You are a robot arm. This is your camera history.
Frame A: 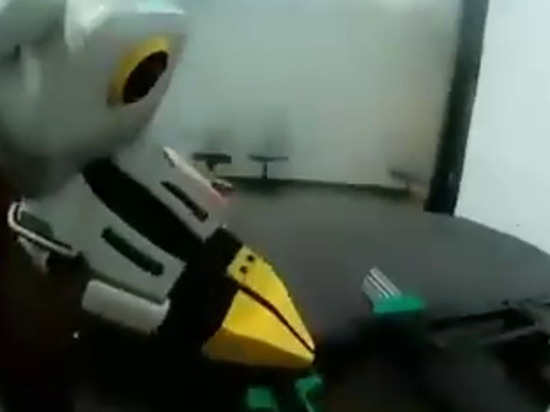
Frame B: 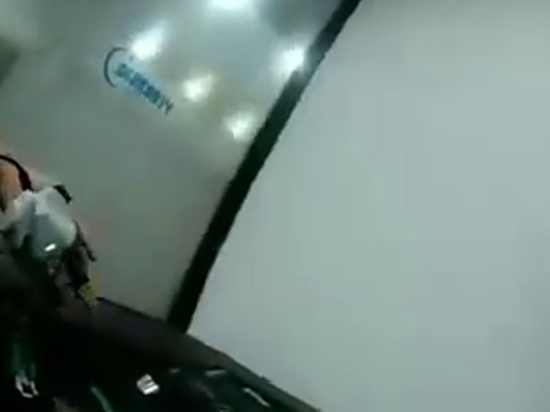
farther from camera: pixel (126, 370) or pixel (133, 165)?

pixel (133, 165)

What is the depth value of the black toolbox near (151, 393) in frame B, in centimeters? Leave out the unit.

28.8

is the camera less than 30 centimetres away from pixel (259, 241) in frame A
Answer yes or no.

No

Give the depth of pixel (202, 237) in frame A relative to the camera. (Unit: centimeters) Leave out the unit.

15.6

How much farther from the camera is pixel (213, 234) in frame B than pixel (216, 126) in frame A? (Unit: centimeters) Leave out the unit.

42.0

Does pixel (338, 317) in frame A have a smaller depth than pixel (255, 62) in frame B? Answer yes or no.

Yes

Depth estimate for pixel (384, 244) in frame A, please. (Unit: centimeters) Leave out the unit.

48.7

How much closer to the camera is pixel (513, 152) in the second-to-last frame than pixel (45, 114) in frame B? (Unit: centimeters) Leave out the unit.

11.8

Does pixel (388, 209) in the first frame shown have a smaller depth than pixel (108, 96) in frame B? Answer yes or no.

Yes

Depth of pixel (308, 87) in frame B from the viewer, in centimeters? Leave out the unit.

123.7

